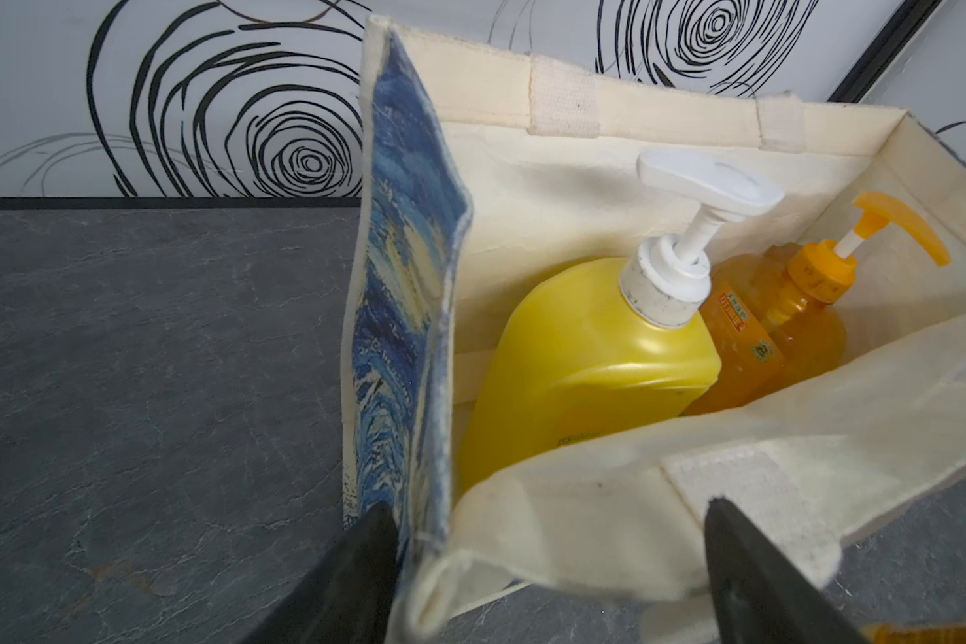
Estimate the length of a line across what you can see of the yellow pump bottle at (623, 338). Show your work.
True size: about 9.6 cm
Opposite edges: (523, 299), (717, 376)
Apparent size = sqrt((717 - 523)^2 + (376 - 299)^2) = 209 px
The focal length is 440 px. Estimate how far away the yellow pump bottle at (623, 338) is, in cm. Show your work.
Distance from the camera = focal length * true size / apparent size = 440 * 9.6 / 209 = 20.2 cm
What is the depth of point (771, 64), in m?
0.621
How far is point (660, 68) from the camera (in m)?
0.563
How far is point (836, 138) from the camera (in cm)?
28.4
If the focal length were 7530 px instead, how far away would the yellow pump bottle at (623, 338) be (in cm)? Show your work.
Distance from the camera = focal length * true size / apparent size = 7530 * 9.6 / 209 = 345.9 cm
